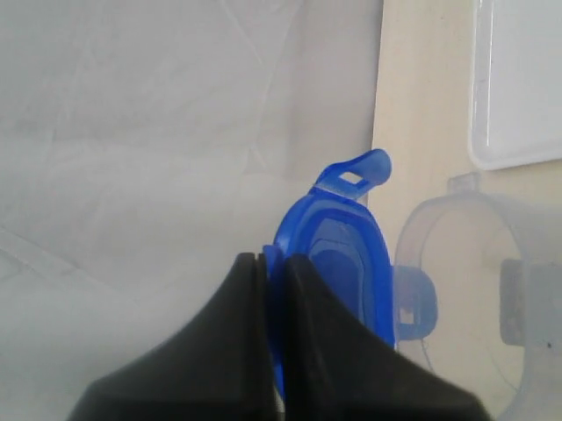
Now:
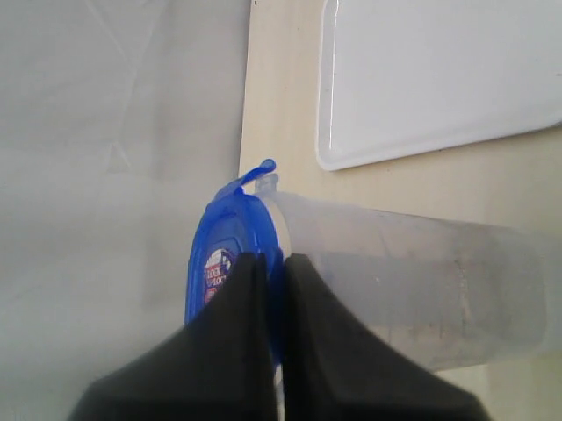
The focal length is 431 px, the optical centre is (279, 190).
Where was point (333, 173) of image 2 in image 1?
[492, 172]
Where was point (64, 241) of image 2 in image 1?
[207, 238]
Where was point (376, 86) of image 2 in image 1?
[551, 72]
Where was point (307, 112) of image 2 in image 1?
[455, 107]
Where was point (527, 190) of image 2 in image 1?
out of view
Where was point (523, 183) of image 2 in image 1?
out of view
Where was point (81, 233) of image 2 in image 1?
[221, 231]
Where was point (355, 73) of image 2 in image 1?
[520, 59]
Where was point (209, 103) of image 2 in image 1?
[340, 104]
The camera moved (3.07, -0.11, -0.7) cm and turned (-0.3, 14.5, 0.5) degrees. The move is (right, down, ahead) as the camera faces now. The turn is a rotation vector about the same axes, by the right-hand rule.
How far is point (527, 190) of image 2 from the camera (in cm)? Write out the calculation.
Same point in image 1: out of view, so can't triangulate
Depth by eye ~ 24.4 cm
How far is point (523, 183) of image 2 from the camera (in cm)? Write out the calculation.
Same point in image 1: out of view, so can't triangulate
Depth by eye ~ 24.6 cm
